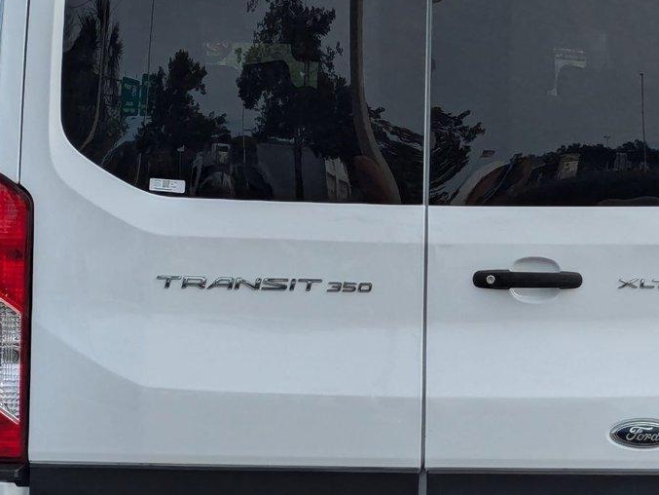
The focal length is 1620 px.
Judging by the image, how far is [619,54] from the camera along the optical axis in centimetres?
356

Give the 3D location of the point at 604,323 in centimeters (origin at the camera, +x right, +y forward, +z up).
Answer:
(61, 355, -17)

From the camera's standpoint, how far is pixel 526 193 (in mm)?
3533

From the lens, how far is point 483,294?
3.55 m

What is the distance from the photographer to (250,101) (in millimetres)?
3585

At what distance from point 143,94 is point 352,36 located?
1.58ft

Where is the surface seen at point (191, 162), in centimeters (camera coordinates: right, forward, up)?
(-30, 360, 19)

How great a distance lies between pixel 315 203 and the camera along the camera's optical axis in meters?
3.57

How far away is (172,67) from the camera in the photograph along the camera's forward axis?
142 inches

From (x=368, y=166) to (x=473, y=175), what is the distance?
23 cm

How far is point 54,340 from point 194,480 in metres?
0.44

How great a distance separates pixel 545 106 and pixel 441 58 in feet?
0.83

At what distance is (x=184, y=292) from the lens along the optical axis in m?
3.59

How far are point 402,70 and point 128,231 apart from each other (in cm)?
70

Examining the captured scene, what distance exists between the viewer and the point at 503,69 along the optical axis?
3.56m

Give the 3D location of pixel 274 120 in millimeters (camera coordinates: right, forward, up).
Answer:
(-121, 3580, 280)

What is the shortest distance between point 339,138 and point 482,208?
0.35 metres

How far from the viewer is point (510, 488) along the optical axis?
3.59m
